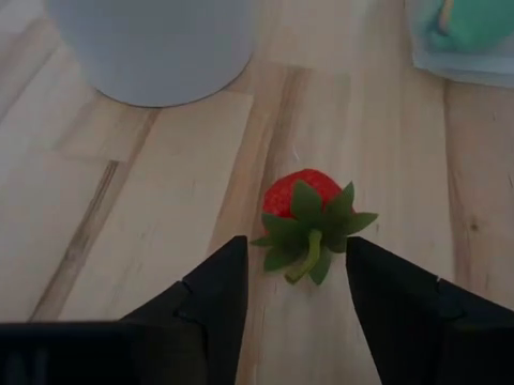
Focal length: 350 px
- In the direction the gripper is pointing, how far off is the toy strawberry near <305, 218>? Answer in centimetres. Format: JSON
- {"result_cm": 0.7}
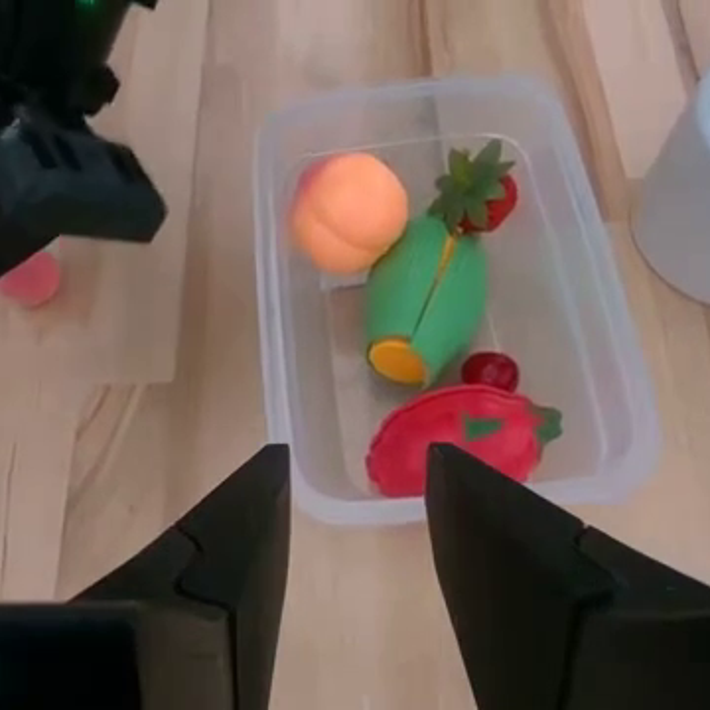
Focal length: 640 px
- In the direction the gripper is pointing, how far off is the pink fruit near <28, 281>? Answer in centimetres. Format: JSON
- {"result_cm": 21.5}
